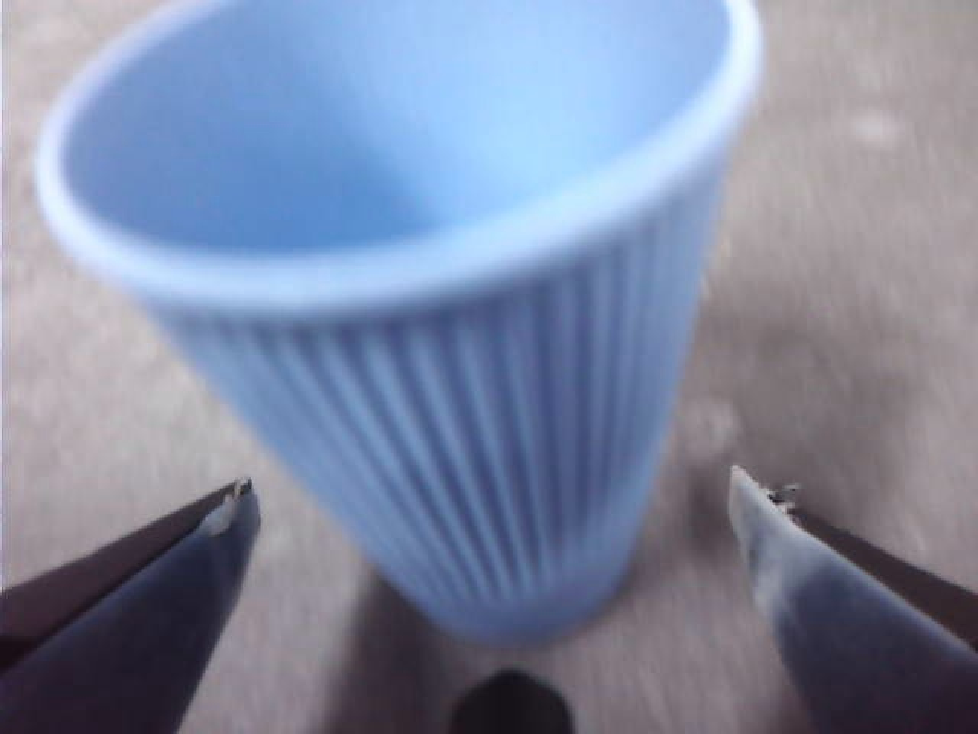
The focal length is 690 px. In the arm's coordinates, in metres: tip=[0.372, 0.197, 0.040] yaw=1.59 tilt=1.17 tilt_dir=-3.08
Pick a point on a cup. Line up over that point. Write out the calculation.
Cup: at (413, 225)
Going straight down, the gripper lands at: (510, 566)
Gap right in the picture: about -0.011 m
Gap up in the picture: about 0.019 m
Picture right, in the arm's axes = (cos(yaw), sin(yaw)) = (cos(1.59), sin(1.59)) = (-0.019, 1.000)
Picture up, in the arm's axes = (-sin(yaw), cos(yaw)) = (-1.000, -0.019)
Move = gap right * picture right + gap up * picture up = -0.011 * (-0.019, 1.000) + 0.019 * (-1.000, -0.019) = (-0.019, -0.011) m
New position = tip + move = (0.372, 0.197) + (-0.019, -0.011) = (0.353, 0.186) m
Length of the move = sqrt((-0.019)^2 + (-0.011)^2) = 0.022 m
Lined up before moving (within 0.02 m)? 0.022 >= 0.02, so no
